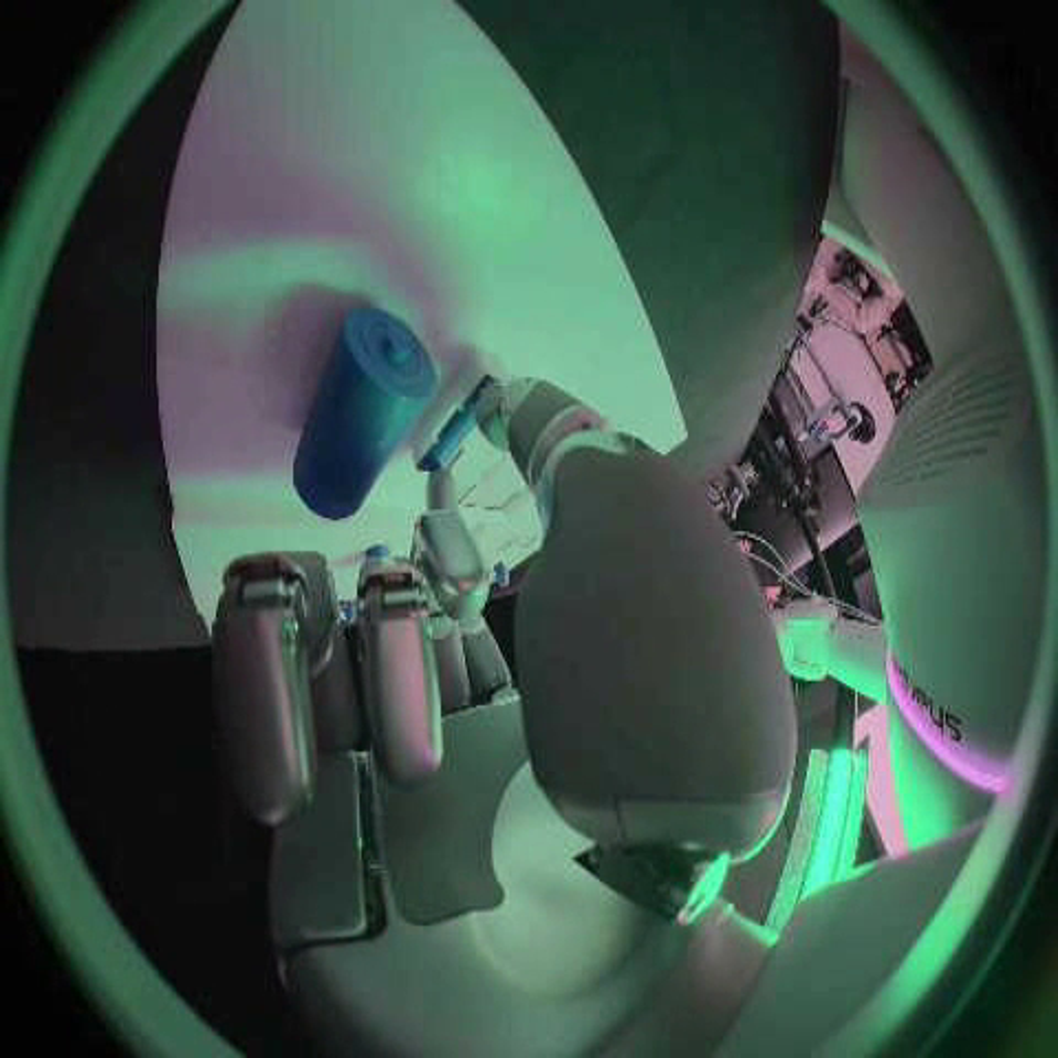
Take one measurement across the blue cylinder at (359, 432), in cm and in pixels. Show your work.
Real span ≈ 6.5 cm
Opposite edges: (326, 519), (402, 321)
Span in pixels = sqrt((402 - 326)^2 + (519 - 321)^2) = 212 px
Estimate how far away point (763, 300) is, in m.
0.157
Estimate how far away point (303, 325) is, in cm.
7.2
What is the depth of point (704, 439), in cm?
34.2
